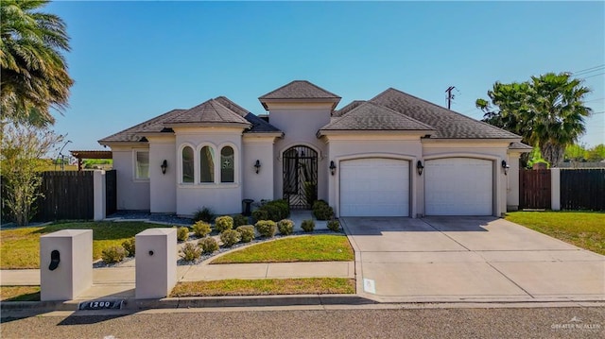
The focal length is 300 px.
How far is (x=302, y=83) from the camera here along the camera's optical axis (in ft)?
50.9

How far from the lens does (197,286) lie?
5.74 m

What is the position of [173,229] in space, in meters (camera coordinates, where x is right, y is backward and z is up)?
(-2.54, -5.88, -1.19)

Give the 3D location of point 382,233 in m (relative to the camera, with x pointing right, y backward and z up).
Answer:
(2.64, -9.90, -2.13)

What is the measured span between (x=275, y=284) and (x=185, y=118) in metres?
8.84

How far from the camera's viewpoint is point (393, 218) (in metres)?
12.3

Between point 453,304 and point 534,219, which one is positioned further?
point 534,219

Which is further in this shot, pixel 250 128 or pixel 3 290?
pixel 250 128

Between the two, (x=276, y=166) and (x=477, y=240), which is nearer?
(x=477, y=240)

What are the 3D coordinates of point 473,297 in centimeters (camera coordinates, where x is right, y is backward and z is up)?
(309, -542, -233)

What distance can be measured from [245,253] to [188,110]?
7.76 metres

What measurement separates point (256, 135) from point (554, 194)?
1476 centimetres

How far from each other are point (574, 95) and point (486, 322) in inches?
909

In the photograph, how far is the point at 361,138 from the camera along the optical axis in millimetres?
12492

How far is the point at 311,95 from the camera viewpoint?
46.9ft

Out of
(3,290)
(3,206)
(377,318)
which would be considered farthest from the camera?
(3,206)

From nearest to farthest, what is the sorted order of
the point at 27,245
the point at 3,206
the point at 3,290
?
the point at 3,290, the point at 27,245, the point at 3,206

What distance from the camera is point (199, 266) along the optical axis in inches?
274

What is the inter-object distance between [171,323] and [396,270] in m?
4.62

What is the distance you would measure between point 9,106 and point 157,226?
9.15 m

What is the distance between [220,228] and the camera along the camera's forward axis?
32.7 feet

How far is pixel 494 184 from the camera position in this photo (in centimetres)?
1301

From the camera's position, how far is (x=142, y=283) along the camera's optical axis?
5.32 meters
